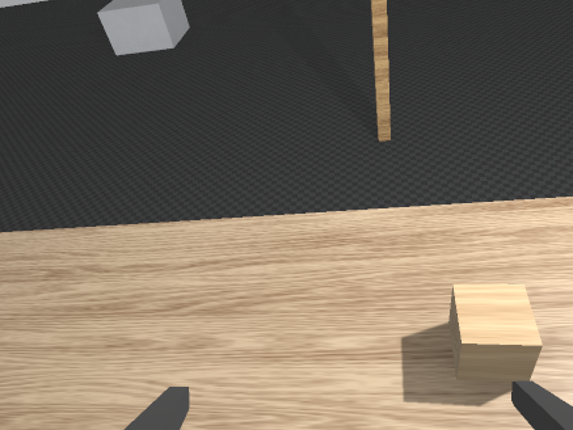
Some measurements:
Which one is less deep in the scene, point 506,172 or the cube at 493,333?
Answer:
the cube at 493,333
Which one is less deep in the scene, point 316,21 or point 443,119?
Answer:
point 443,119
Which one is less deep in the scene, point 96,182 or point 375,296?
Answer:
point 375,296
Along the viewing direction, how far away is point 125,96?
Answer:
235 cm
